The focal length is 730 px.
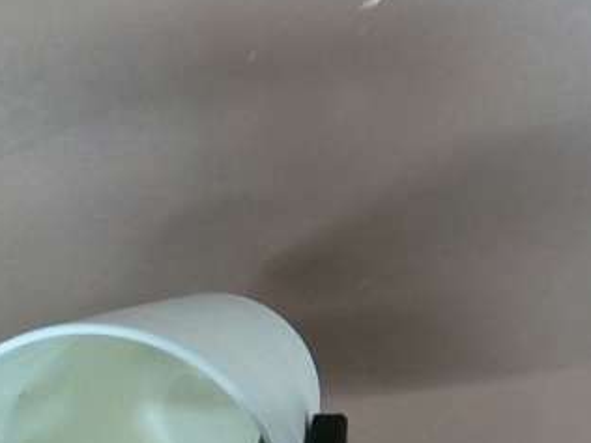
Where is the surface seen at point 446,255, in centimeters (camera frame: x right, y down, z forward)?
(4.7, 1.0, 22.3)

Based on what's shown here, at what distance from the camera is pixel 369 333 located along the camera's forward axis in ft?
0.774

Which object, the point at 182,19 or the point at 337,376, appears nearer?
the point at 182,19

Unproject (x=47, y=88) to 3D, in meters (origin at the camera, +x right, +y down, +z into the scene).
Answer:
(-0.079, -0.043, 0.236)

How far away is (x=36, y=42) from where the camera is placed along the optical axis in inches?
9.17

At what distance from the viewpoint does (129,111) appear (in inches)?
9.16

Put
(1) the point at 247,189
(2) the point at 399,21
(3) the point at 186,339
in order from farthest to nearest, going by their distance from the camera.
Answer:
(1) the point at 247,189 > (2) the point at 399,21 > (3) the point at 186,339

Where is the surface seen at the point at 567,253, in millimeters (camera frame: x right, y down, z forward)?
(83, 10, 215)

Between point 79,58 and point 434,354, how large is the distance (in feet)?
0.483

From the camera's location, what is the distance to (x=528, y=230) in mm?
216

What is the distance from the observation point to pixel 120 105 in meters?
0.233

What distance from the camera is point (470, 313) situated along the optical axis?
22.7 centimetres

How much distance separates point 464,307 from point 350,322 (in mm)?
37

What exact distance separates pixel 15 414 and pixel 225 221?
0.093m

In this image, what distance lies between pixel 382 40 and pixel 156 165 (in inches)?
3.25

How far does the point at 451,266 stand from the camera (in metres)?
0.224

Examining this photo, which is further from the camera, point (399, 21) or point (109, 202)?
point (109, 202)

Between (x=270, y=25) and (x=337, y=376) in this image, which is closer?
(x=270, y=25)

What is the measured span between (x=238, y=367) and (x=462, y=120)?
0.357ft

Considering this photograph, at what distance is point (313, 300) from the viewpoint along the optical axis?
0.777 feet

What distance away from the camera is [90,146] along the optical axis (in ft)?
0.783

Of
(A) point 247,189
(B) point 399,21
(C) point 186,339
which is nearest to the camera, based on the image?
(C) point 186,339

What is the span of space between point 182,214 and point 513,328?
112mm
